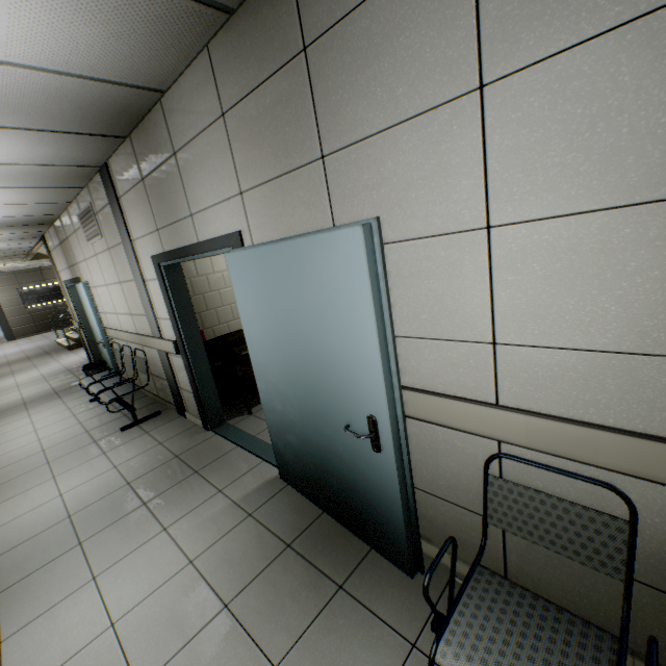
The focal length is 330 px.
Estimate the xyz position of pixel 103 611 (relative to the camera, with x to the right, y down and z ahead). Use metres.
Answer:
(-1.47, 1.78, 2.13)

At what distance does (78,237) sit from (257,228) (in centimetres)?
528

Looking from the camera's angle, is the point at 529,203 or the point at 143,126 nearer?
the point at 529,203

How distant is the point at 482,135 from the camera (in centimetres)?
124

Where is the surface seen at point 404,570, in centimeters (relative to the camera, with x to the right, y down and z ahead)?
(43, 143, 200)

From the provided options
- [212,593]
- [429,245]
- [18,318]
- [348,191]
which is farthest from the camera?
[18,318]

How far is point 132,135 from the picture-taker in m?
3.18

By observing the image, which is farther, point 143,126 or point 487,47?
point 143,126

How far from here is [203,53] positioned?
2.14 metres

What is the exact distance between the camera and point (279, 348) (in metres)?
2.31

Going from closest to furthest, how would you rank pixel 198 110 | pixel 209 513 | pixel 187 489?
pixel 198 110
pixel 209 513
pixel 187 489

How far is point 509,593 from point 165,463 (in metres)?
3.43

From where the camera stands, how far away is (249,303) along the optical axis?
2449mm

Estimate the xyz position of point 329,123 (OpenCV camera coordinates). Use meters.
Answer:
(-0.02, -1.05, 1.67)

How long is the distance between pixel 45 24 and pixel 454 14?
78.7 inches

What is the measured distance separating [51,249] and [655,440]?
10471mm

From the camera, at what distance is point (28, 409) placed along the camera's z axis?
6160 millimetres

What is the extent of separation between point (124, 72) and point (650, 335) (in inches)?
124

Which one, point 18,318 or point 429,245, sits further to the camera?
point 18,318

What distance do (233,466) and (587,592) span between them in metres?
2.86

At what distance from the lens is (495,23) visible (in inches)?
43.8

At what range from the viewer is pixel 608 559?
4.21ft

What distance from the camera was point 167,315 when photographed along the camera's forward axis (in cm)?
403
